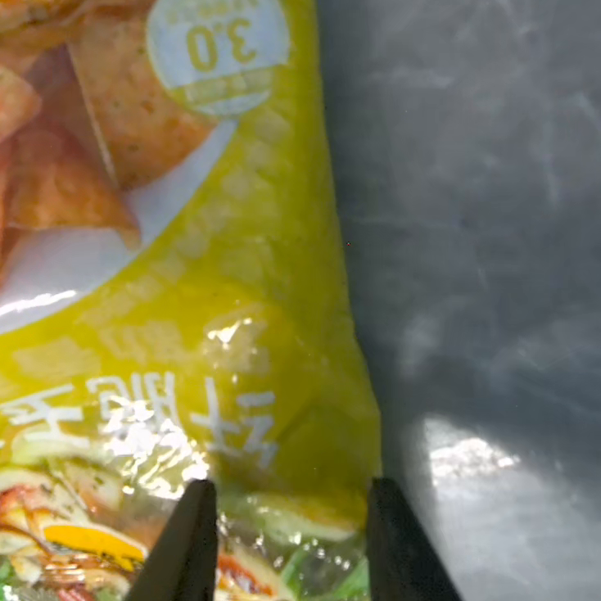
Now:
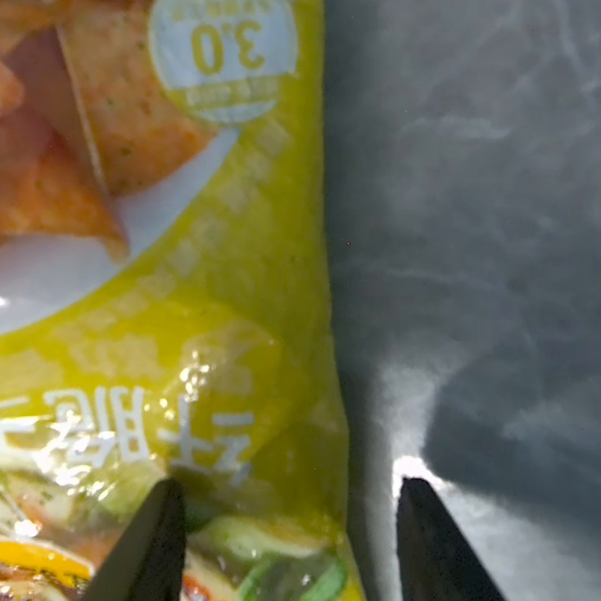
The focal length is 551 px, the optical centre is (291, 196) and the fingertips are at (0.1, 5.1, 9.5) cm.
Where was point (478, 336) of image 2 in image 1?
[436, 273]
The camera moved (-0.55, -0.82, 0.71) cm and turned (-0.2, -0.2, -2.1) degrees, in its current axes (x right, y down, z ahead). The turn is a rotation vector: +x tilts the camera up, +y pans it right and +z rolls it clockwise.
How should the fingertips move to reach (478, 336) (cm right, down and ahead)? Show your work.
Same point in image 1: (436, 273)
Lens distortion: small
Corrected for the turn = (436, 273) rotated by (0.2, 0.2, 2.1) degrees = (435, 276)
Shift in y = 276 - 336 = -60 px
Pixels from centre = 276 - 196 = 80 px
Depth = (focal length * move down - pixels from centre * move ahead) / shift = (551 * (-0.82) - 80 * 0.71) / (-60) = (-451.82 - 56.8) / (-60) = -508.62 / (-60) = 8.5 cm
Right of the camera ≈ 2.9 cm
Down from the camera ≈ 2.0 cm
From the fingertips = (right, down, depth) - fingertips = (2.9, 2.0, 8.5) - (0.1, 5.1, 9.5) = (2.8, -3.1, -1.0) cm
Would the fingertips close on that exact spot? no
